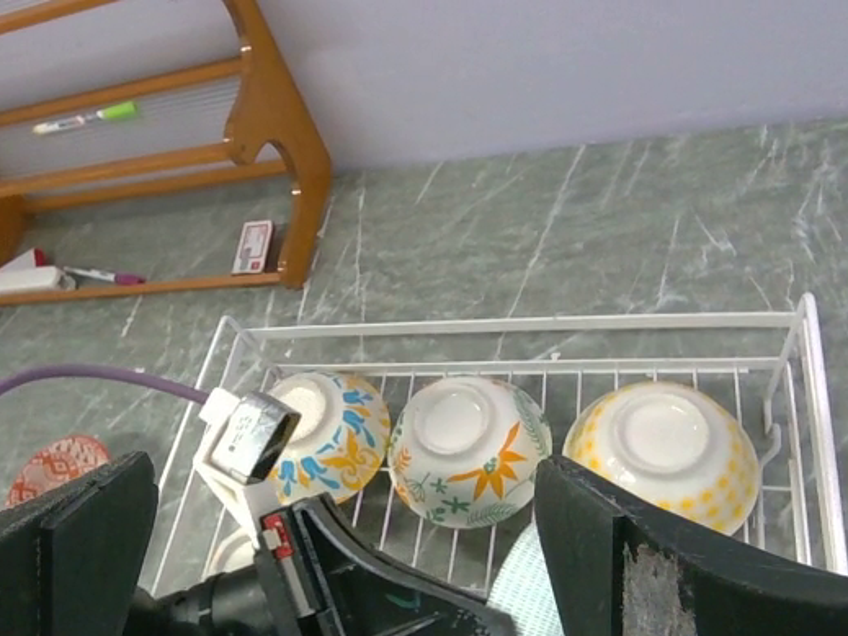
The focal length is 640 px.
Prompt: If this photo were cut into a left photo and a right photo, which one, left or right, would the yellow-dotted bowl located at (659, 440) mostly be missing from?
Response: Left.

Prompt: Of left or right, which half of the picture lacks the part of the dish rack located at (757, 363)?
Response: Left.

